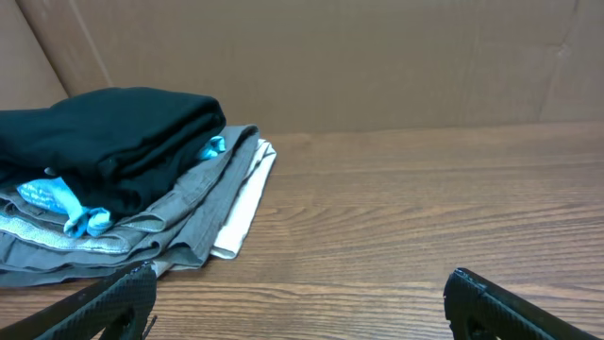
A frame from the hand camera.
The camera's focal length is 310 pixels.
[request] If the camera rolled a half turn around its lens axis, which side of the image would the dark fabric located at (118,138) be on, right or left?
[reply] right
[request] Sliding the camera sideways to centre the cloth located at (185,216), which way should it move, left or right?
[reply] left
